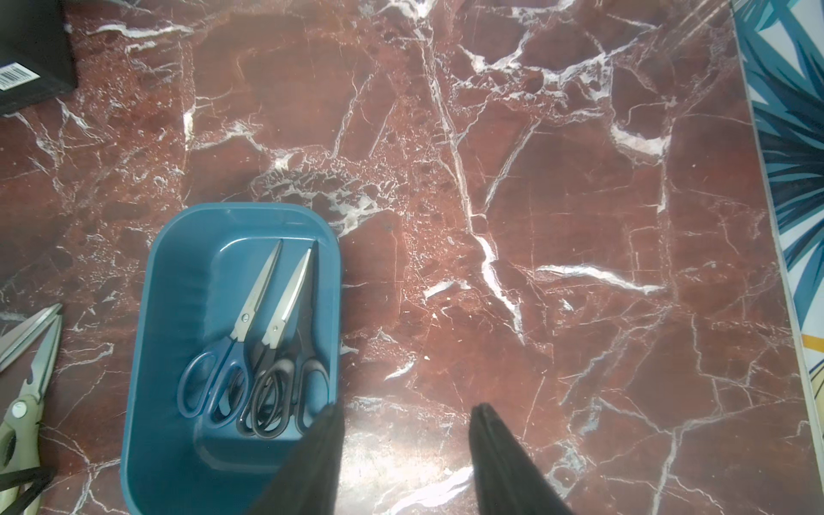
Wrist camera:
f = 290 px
Question: how far left-right is the blue-handled scissors at (216, 380) relative to the hand
Answer: left by 6.8 inches

Question: I want to know how far the blue-handled scissors at (216, 380) is from the camera.
Answer: 10.3 inches

